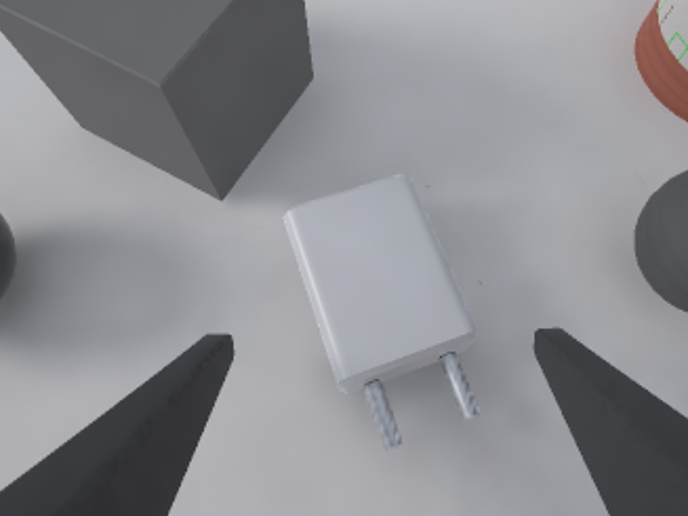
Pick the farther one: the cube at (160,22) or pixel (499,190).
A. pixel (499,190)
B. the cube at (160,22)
A
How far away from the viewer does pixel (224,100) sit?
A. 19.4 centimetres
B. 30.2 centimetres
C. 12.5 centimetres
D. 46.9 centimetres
C
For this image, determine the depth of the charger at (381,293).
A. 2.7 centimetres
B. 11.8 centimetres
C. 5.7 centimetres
B
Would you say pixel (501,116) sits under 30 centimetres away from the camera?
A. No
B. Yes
B
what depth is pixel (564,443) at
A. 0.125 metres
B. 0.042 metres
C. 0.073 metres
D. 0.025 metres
A
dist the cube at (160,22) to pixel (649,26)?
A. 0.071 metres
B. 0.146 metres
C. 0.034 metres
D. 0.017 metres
B
